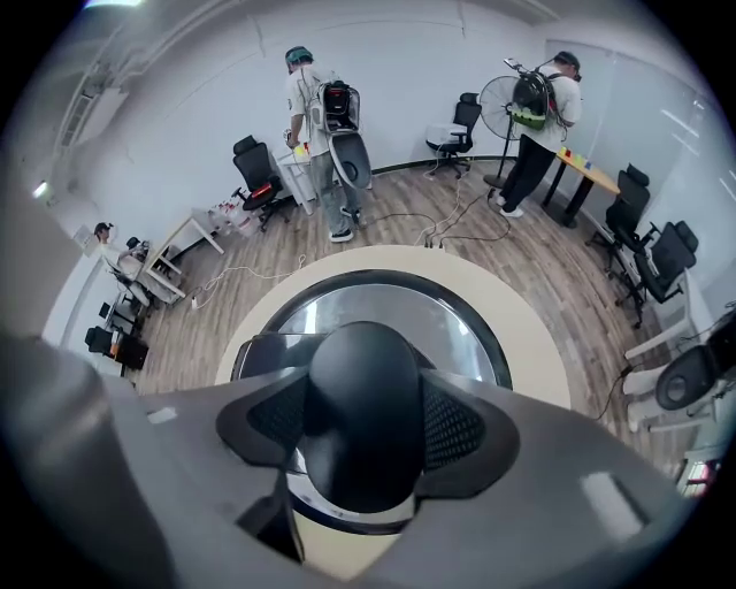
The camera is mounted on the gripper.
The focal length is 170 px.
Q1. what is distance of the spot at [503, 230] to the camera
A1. approx. 148.7 cm

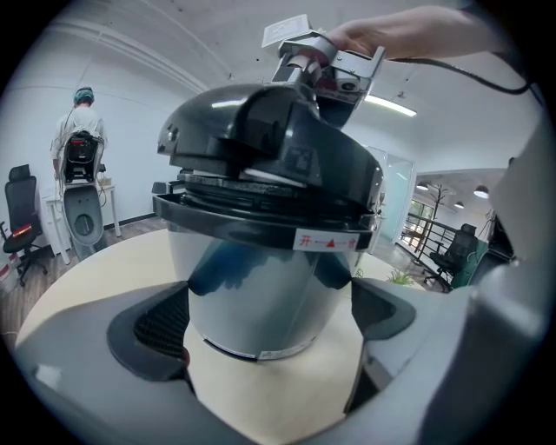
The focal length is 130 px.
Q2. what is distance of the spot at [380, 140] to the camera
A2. approx. 270.5 cm

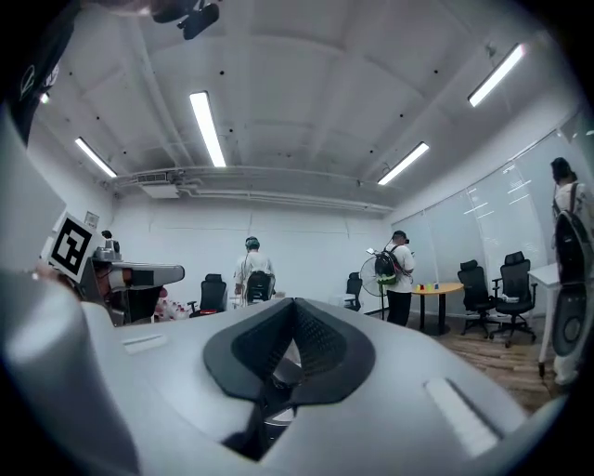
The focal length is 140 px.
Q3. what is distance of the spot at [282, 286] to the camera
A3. approx. 296.4 cm

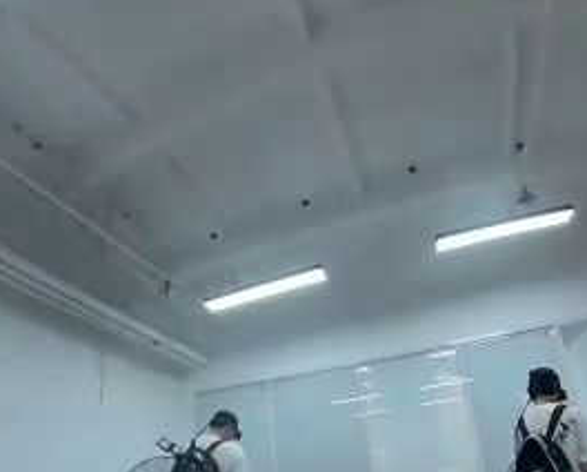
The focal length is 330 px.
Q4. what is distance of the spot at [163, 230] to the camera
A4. approx. 378.4 cm

